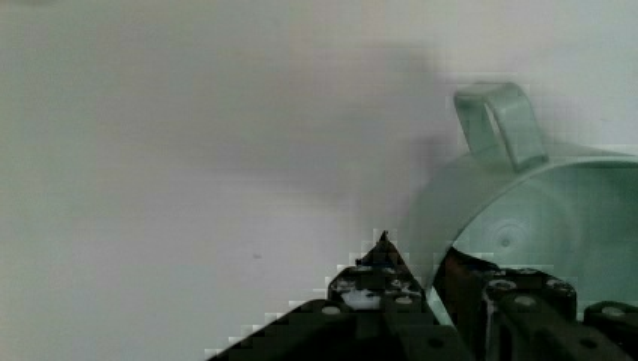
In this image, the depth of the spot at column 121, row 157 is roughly 21.1 cm.
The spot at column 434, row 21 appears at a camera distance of 20.2 cm.
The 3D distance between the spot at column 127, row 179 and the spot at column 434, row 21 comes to 15.4 cm.
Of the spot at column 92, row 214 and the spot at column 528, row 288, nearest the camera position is the spot at column 528, row 288.
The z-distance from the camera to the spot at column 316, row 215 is 21.7 cm.
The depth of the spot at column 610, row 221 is 20.9 cm.
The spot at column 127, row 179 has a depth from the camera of 21.2 cm.
